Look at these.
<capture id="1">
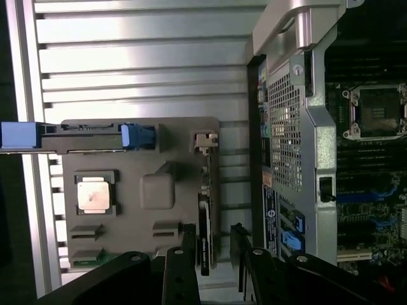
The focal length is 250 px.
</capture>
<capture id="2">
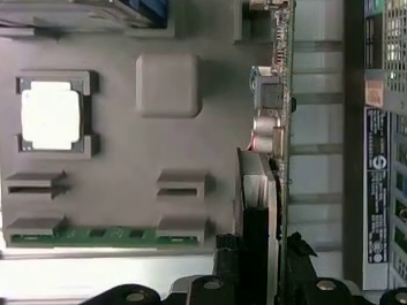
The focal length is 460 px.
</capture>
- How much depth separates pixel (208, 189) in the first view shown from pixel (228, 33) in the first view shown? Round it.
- 0.07 m.
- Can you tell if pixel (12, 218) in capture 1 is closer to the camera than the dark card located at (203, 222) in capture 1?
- no
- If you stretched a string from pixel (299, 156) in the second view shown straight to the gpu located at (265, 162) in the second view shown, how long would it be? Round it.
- Looks like 0.21 m.
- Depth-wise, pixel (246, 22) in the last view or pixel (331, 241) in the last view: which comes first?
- That's pixel (246, 22) in the last view.
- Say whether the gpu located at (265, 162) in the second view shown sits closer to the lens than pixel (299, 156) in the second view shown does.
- yes
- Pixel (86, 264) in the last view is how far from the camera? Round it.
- Pixel (86, 264) in the last view sits about 0.38 m away.
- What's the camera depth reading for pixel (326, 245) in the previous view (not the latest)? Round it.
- Estimated at 0.20 m.
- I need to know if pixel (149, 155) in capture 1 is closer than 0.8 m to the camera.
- yes
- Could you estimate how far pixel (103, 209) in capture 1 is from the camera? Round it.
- Around 0.34 m.
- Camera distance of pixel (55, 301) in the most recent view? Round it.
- That's 0.39 m.
